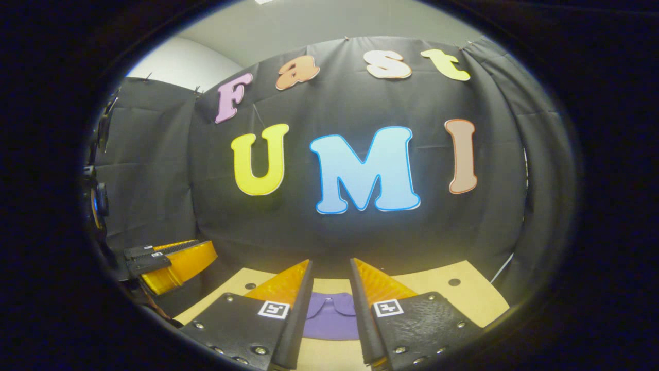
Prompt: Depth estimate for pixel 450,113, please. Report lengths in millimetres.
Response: About 465 mm.

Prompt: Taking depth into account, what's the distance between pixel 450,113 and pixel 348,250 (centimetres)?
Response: Looks like 74.8 cm.

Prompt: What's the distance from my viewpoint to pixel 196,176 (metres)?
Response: Roughly 0.693 m from the viewpoint.

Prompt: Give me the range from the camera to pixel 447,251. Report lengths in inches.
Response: Roughly 20.2 in from the viewpoint.

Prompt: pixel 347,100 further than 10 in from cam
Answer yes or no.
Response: Yes.

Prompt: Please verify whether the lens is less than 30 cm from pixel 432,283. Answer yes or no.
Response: No.

